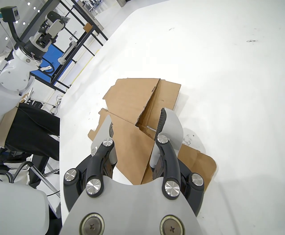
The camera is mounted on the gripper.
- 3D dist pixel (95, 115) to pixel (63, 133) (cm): 16.7
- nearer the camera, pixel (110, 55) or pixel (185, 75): pixel (185, 75)
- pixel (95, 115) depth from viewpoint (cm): 29.0
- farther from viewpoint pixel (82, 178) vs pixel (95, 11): pixel (95, 11)
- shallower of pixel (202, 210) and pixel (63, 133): pixel (202, 210)
